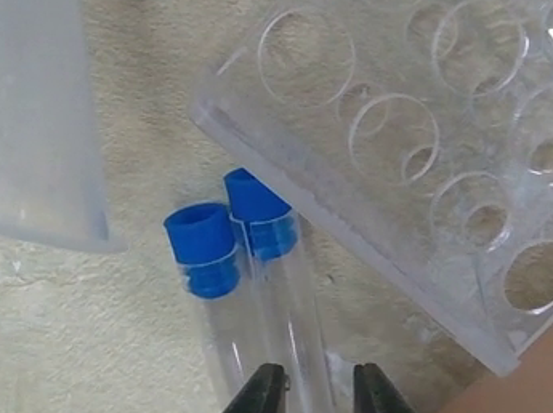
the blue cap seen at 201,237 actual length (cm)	1.9
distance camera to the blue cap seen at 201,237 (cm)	13.7
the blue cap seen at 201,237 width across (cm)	1.2
